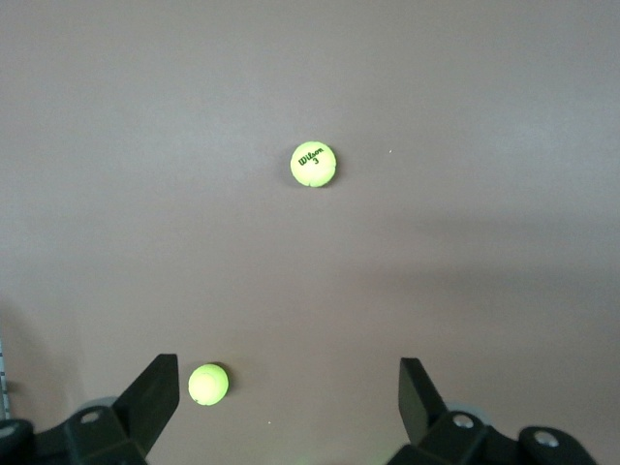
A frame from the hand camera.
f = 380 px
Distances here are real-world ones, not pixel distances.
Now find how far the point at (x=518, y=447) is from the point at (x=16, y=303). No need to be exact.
Roughly 85 centimetres.
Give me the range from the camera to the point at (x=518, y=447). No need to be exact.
Maybe 10 centimetres.
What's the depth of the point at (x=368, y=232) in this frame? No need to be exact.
Looks like 62 centimetres.
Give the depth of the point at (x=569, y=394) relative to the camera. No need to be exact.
Approximately 64 centimetres.
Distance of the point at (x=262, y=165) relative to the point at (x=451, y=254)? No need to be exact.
34 centimetres
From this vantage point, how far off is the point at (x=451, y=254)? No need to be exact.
Its depth is about 62 centimetres.
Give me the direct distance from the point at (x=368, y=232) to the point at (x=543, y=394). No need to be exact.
About 42 centimetres, straight-line.
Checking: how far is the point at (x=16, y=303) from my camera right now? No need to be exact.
I'd say 69 centimetres.
